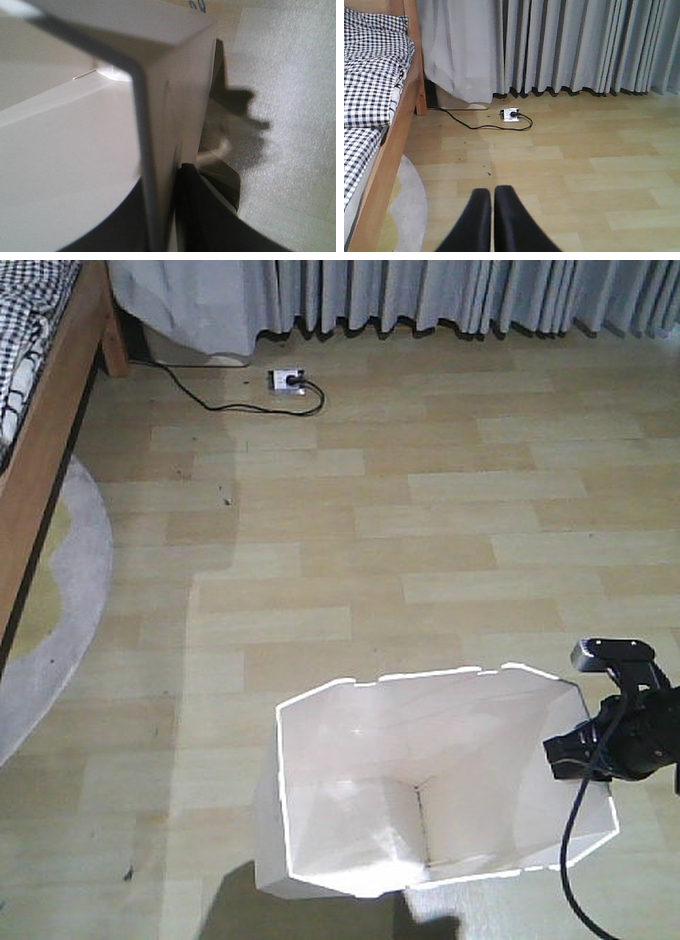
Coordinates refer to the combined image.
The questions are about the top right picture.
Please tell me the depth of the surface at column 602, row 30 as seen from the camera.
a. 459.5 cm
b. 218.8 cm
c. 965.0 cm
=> b. 218.8 cm
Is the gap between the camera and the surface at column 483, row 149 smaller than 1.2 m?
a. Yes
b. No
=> b. No
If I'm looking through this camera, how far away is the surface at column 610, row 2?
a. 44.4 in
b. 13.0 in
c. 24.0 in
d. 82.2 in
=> d. 82.2 in
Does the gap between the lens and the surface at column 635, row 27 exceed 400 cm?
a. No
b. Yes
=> a. No
